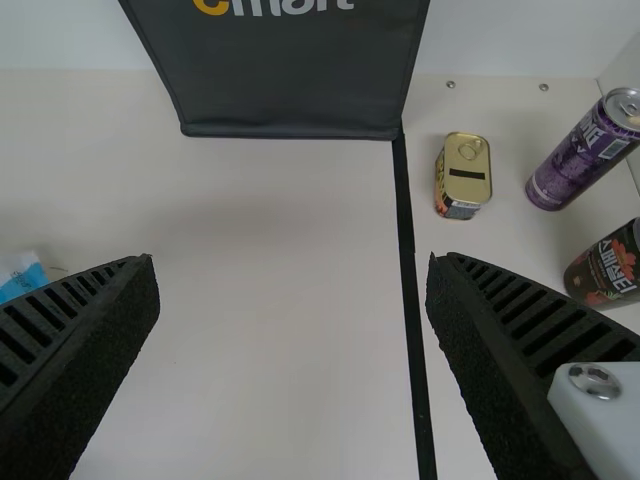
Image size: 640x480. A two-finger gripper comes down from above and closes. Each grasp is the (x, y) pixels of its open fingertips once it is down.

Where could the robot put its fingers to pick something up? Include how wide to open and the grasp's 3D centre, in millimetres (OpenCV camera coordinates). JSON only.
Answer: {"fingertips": [[430, 162], [488, 205]], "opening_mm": 90, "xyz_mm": [173, -71, 493]}

